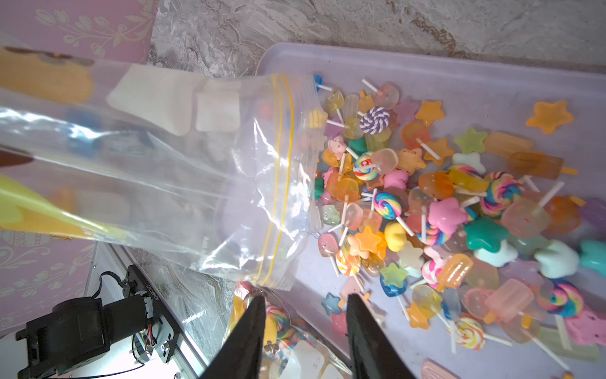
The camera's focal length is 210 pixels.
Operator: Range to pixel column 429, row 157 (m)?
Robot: approx. 0.187 m
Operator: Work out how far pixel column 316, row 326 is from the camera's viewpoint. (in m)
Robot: approx. 0.232 m
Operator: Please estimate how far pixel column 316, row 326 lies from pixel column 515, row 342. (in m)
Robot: approx. 0.165 m
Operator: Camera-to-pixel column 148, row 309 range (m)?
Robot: approx. 0.402 m
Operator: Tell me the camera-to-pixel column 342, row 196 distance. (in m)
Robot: approx. 0.206 m
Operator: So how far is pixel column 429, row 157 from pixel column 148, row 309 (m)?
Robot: approx. 0.518 m
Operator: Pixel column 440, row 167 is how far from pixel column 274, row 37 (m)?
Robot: approx. 0.260 m
